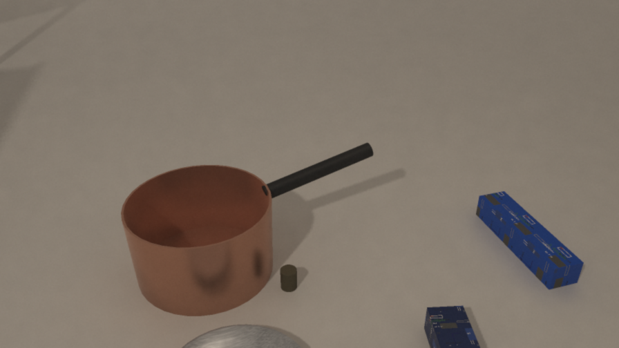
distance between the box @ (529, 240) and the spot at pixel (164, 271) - 51.0 cm.
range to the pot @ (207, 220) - 87.8 cm.
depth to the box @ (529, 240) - 79.5 cm.
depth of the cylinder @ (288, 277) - 74.7 cm.
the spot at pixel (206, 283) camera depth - 69.5 cm.
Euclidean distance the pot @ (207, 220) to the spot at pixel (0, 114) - 69.7 cm.
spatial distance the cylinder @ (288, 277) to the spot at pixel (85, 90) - 89.2 cm.
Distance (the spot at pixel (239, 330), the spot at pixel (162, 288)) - 11.6 cm.
